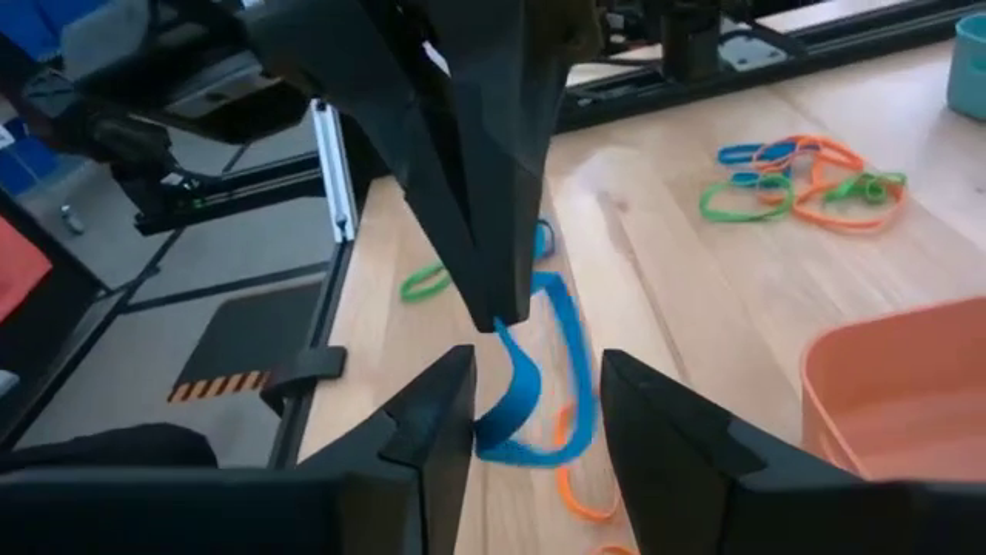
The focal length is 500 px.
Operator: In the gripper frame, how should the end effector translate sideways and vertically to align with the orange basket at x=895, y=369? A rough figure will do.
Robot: Aligning the claw with the orange basket at x=895, y=369 in gripper coordinates takes 7 inches right and 2 inches down.
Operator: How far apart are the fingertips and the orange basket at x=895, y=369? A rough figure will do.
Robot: Distance from the claw tips to the orange basket at x=895, y=369 is estimated at 8 inches.
